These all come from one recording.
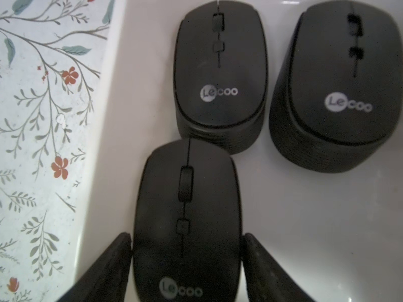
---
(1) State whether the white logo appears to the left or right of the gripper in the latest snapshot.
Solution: right
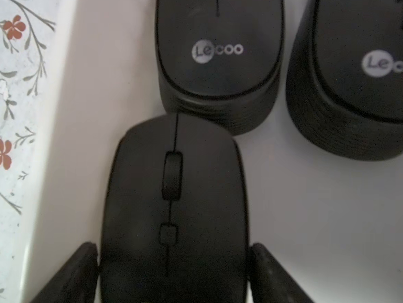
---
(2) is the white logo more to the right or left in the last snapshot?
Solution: right
